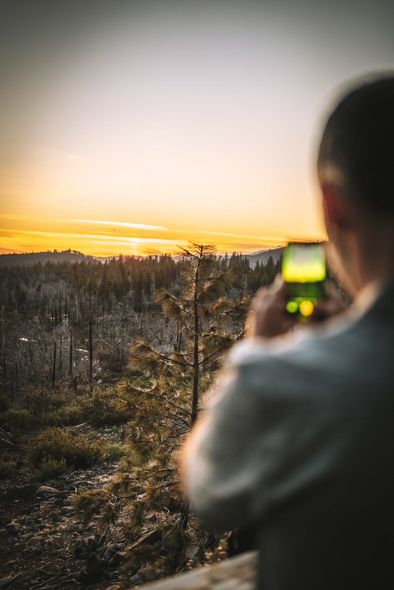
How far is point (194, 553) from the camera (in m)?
7.086
